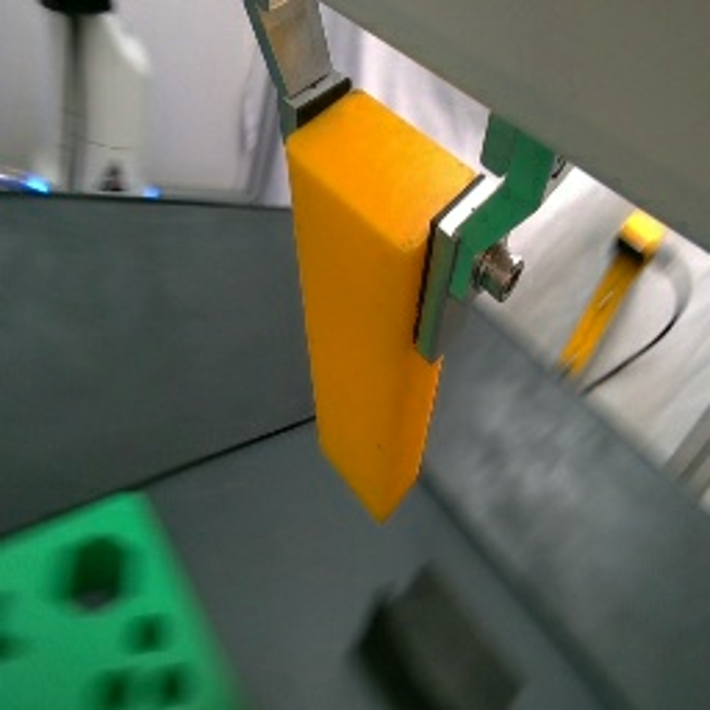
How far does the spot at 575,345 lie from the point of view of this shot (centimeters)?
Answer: 62.6 cm
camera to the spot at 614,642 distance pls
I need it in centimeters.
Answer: 47.7 cm
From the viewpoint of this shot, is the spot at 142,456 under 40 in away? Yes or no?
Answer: yes
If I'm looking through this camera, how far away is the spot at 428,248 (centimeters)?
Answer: 11.1 cm
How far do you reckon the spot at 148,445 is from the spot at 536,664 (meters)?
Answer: 0.440 m
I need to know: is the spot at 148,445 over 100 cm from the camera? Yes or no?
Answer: no
